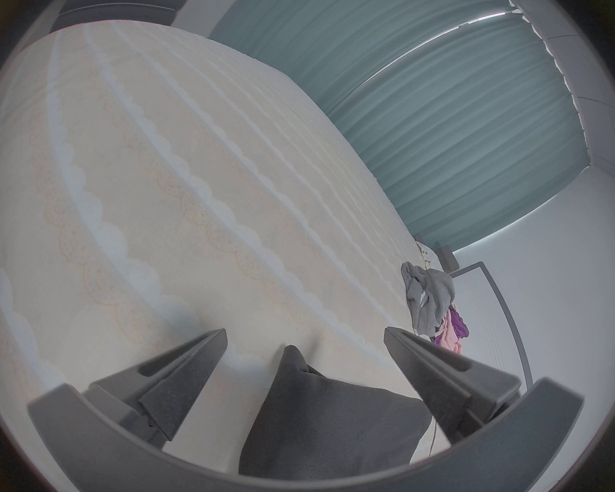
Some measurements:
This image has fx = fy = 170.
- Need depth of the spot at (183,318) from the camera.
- approximately 80 mm
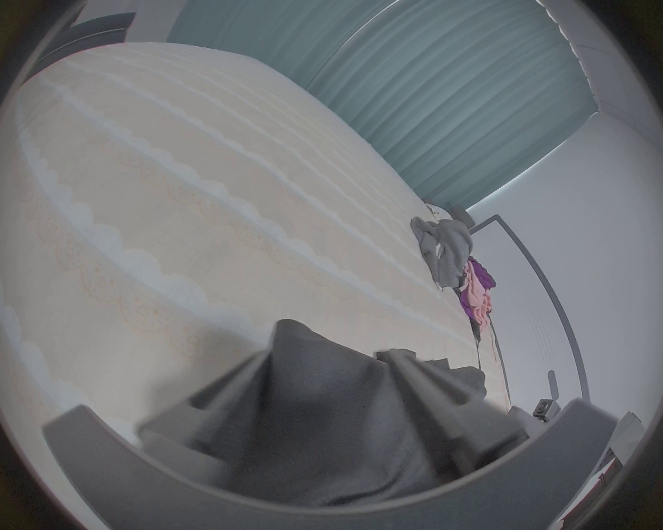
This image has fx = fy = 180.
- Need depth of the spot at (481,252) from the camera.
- approximately 1082 mm
